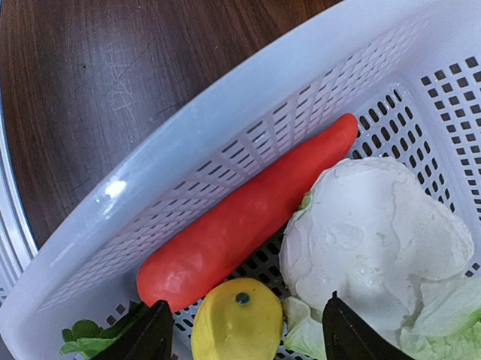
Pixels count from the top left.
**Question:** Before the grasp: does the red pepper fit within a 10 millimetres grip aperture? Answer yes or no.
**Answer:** no

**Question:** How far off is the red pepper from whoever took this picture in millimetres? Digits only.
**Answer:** 136

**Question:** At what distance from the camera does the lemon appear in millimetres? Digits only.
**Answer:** 112

